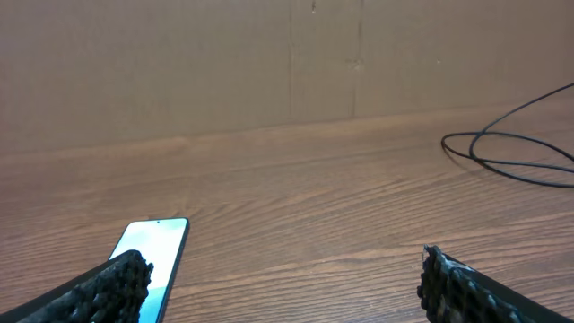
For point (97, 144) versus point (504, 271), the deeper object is point (97, 144).
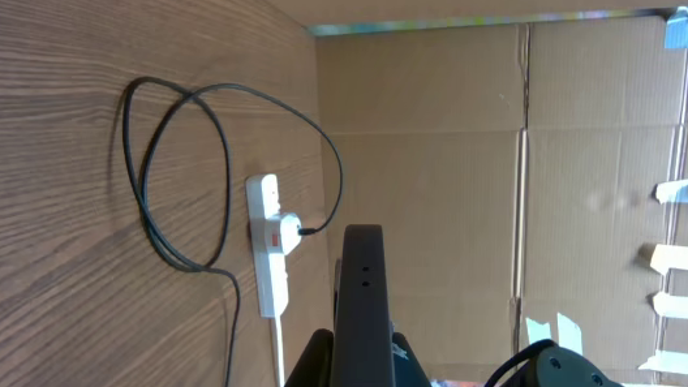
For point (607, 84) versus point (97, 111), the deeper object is point (607, 84).
